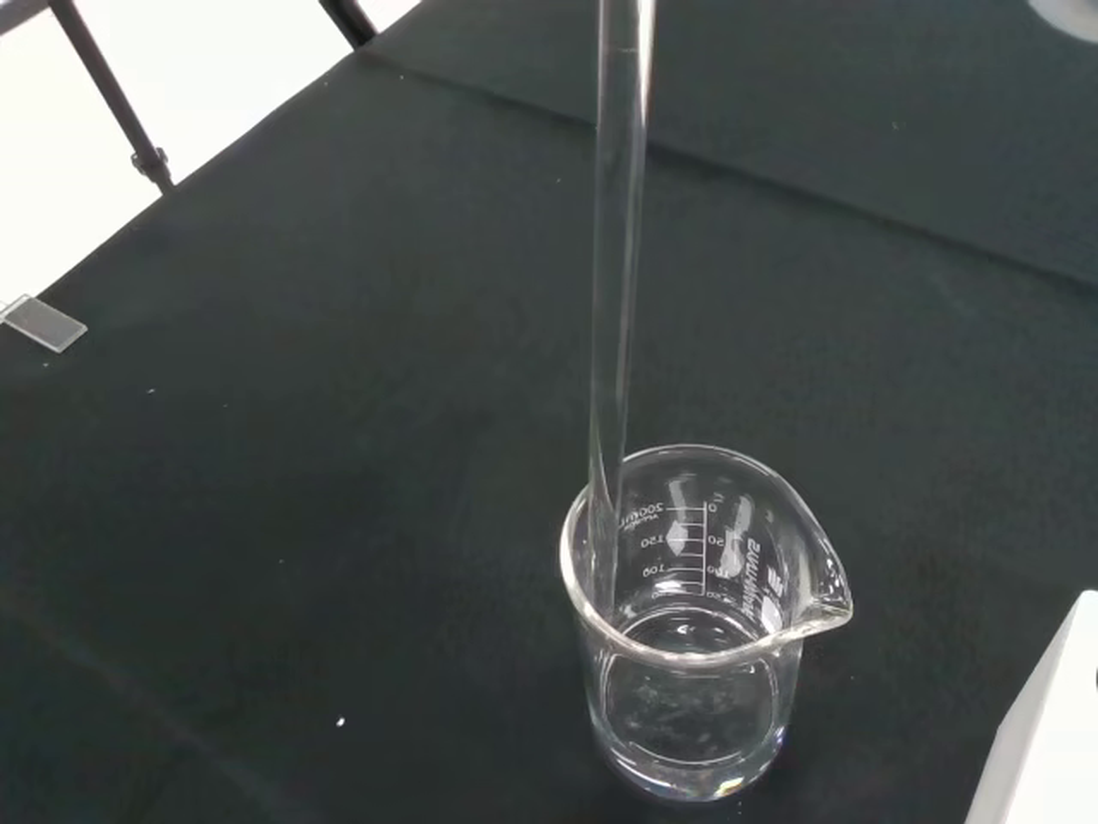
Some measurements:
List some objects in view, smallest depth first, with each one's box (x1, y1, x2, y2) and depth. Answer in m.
1. white box: [966, 591, 1098, 824], 0.243 m
2. clear glass beaker: [561, 445, 853, 802], 0.336 m

